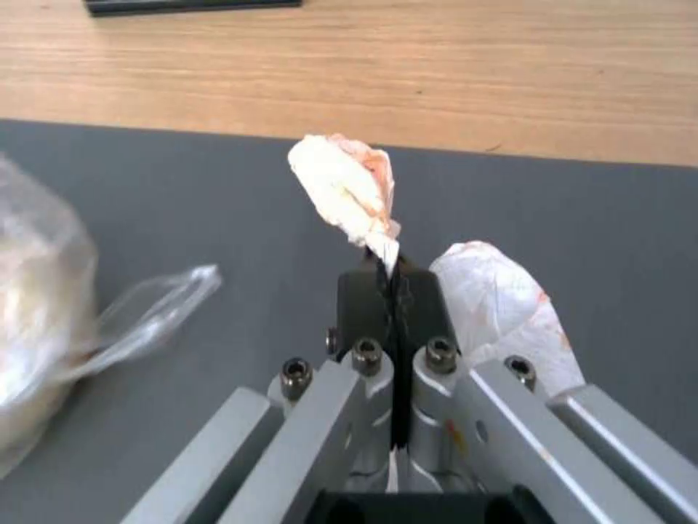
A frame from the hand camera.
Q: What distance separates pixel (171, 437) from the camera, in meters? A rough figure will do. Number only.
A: 0.15
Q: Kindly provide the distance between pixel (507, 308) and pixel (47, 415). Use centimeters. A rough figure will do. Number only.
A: 19
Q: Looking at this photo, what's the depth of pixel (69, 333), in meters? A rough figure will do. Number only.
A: 0.14
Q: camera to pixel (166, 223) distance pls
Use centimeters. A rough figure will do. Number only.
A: 20
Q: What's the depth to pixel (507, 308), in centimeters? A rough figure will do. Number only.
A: 13
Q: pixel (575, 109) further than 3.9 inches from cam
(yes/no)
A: Yes
